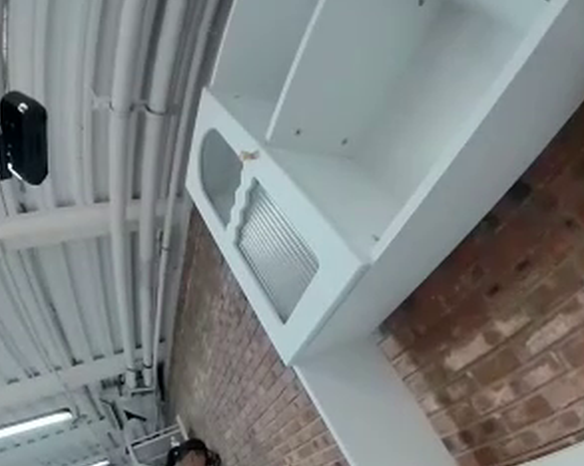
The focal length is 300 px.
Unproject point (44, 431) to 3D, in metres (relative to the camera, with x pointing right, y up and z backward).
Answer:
(-3.168, -2.220, -2.555)

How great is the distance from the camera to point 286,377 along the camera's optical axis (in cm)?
113.5

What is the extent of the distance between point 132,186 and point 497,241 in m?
1.759

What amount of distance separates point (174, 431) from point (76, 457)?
243.6 cm

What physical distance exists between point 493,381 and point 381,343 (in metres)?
0.310

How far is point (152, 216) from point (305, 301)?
1.445 m

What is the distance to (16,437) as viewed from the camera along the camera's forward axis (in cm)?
230.3

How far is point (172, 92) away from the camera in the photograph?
135.1cm

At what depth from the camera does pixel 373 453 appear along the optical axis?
0.461m

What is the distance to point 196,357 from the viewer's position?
2.064 m

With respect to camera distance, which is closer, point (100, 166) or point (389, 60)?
point (389, 60)

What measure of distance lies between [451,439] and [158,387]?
3465mm

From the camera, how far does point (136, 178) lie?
1.660 meters

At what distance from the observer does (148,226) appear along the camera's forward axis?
5.576ft

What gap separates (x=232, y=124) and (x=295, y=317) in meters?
0.435

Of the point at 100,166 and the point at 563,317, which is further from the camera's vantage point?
the point at 100,166

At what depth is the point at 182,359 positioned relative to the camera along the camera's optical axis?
2.399 metres

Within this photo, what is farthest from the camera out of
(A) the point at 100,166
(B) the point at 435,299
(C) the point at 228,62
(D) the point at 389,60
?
(A) the point at 100,166

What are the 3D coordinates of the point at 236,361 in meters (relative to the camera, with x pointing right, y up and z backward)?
(-0.310, -0.686, -1.514)

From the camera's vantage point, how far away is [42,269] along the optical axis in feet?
6.035

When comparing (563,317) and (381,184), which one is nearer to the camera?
(563,317)

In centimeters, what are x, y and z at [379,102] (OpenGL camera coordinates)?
(18.4, 28.6, -65.3)

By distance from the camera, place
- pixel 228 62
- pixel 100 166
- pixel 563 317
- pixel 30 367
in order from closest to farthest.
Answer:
pixel 563 317 → pixel 228 62 → pixel 100 166 → pixel 30 367
